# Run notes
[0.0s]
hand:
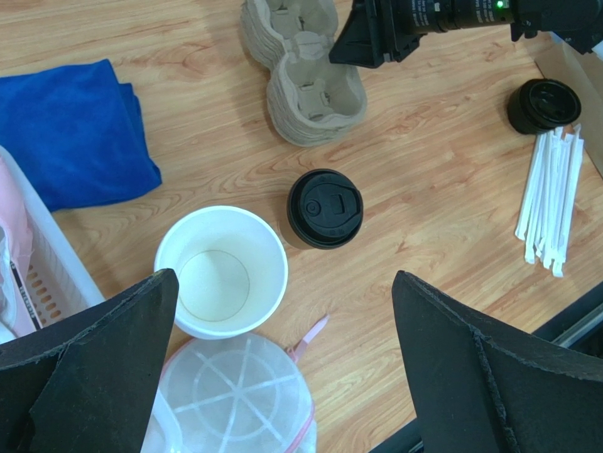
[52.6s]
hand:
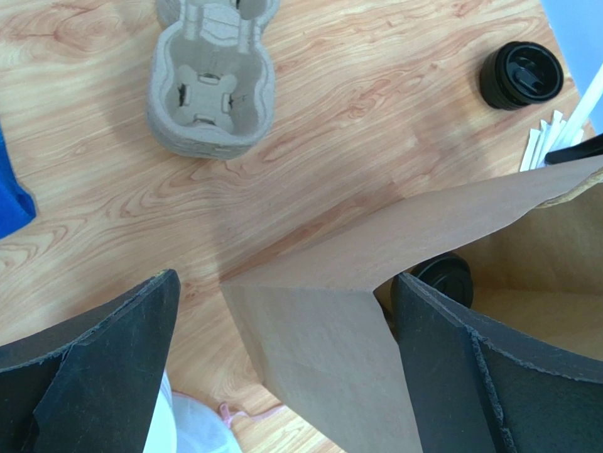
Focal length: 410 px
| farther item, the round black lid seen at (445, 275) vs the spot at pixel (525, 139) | the spot at pixel (525, 139) |
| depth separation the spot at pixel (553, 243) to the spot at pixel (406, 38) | 6.9 in |
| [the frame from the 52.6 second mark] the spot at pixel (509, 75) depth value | 22.1 in |
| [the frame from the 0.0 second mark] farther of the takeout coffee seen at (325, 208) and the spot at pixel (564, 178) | the spot at pixel (564, 178) |
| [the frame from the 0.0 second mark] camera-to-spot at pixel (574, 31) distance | 12.6 in |
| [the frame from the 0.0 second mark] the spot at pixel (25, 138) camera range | 16.8 in |
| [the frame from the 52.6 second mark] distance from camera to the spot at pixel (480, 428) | 3.2 in |
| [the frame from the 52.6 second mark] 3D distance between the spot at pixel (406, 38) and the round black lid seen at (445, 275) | 13.5 in |
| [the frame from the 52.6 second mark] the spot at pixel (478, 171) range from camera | 22.8 in |
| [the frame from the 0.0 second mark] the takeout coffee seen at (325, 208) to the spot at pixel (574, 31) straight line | 10.1 in |
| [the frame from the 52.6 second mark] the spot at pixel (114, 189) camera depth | 15.3 in |
